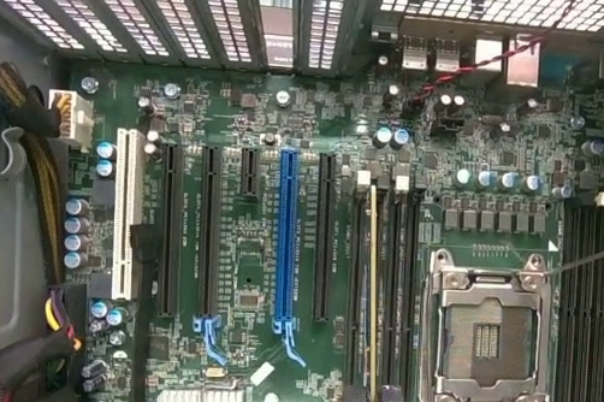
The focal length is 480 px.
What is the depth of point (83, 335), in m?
0.245
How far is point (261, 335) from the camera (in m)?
0.260
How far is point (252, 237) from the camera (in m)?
0.259
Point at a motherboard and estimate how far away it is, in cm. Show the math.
Location: (359, 231)
Edge pixels: (87, 283), (563, 288)
Size in the image = sqrt((563 - 87)**2 + (288 - 283)**2) = 476 px
Actual size ~ 26.6 cm
Distance = focal length * actual size / size in the image = 480 * 26.6 / 476 = 26.8 cm
